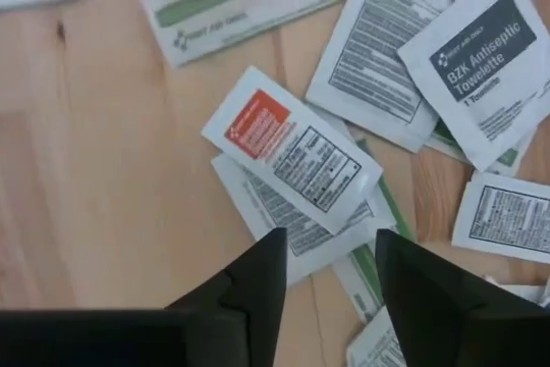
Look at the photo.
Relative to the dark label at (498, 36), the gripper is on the left.
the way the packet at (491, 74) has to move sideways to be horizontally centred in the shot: left.
